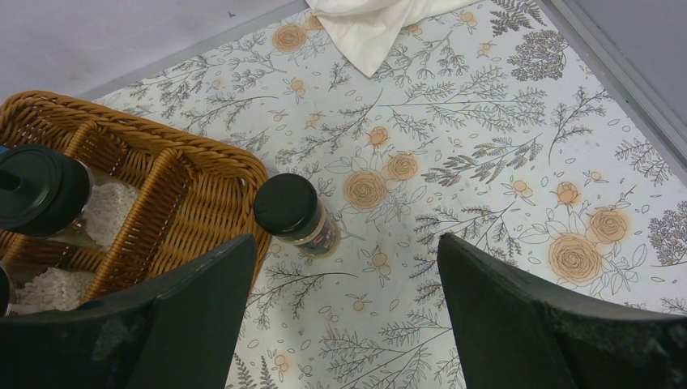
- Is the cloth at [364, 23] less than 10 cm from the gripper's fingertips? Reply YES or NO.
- NO
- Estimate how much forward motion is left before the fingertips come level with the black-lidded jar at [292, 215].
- 4.8 cm
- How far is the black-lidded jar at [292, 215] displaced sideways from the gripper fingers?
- left 3.3 cm
